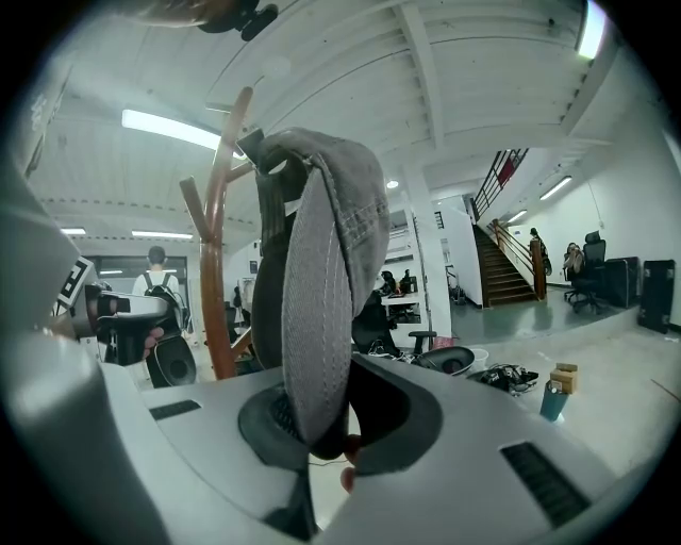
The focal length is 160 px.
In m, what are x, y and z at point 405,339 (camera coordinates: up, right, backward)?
(-0.652, 0.637, -1.524)

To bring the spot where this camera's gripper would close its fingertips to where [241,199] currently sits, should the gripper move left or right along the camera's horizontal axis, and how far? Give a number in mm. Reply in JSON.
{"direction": "left", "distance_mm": 1814}

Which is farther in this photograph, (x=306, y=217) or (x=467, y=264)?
(x=467, y=264)

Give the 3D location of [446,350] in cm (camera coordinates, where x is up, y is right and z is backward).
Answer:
(-64.3, 87.6, -116.3)

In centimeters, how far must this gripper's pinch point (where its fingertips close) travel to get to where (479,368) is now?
201.0

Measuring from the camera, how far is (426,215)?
1642mm

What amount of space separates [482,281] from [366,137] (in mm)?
3680

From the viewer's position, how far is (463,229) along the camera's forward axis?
302.6 cm

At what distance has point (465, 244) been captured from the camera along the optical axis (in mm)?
3006

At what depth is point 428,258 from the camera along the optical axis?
5.379 feet

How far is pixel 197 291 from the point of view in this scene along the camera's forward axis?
343.9cm

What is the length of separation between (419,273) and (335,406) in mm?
1438

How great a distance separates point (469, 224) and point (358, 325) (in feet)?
11.492

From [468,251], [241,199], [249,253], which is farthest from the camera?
[249,253]

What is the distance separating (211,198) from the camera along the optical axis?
18.9cm

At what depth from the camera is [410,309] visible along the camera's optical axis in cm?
332.7

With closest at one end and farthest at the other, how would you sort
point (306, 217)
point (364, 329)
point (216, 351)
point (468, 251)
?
point (306, 217), point (216, 351), point (364, 329), point (468, 251)

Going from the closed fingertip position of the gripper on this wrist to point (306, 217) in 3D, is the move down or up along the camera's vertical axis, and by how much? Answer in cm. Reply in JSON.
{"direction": "up", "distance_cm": 8.0}

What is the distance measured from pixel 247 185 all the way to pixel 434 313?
3.160 meters

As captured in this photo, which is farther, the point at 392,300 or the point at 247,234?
the point at 247,234

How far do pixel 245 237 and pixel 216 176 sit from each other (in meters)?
4.566

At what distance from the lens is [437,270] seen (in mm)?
1595

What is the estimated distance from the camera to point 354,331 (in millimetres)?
1123

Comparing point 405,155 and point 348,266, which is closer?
point 348,266

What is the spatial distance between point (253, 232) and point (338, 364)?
14.556 ft

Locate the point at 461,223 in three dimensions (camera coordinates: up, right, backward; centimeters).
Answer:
(118.5, 265.2, -306.3)

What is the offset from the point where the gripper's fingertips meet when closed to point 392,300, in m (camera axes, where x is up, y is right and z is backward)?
(-0.182, 0.456, -1.342)
